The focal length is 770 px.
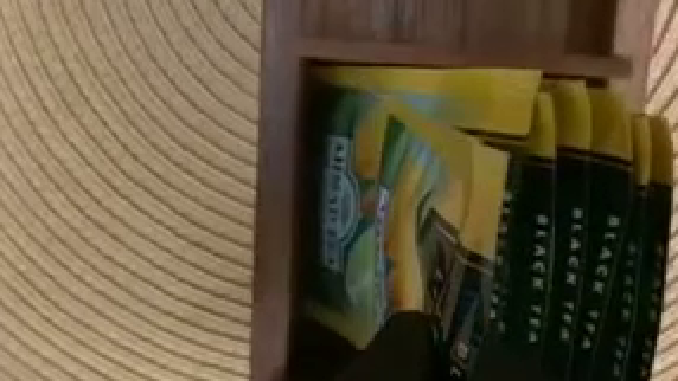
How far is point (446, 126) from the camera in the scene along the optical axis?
14.2 cm

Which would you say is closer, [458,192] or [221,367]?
[458,192]

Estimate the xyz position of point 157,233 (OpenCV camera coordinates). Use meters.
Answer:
(-0.049, 0.012, 0.212)

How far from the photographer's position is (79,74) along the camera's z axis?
20.7 centimetres

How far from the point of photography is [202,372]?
21.7 centimetres

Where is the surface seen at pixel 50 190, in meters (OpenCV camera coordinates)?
(-0.077, 0.000, 0.211)

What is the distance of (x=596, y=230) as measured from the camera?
126 millimetres

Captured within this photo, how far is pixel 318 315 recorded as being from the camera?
0.564 ft

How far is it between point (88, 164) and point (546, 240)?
13.2 cm

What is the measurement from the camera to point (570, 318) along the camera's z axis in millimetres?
126

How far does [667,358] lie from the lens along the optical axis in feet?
0.700

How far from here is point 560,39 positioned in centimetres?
19.3

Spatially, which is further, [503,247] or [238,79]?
[238,79]

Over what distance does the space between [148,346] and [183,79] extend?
0.244ft

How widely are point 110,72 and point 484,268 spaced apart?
124 millimetres

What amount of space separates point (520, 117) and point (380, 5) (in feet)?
0.247

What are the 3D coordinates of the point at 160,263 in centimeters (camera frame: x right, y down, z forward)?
(-4.9, 2.0, 21.3)

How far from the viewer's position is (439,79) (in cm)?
14.8

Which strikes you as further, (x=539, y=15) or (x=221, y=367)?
(x=221, y=367)

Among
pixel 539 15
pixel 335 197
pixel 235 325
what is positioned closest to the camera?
pixel 335 197

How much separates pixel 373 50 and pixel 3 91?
0.105m

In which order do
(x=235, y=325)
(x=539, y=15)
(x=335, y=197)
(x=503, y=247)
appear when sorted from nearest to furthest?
(x=503, y=247) → (x=335, y=197) → (x=539, y=15) → (x=235, y=325)

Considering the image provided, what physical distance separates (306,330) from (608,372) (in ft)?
0.224
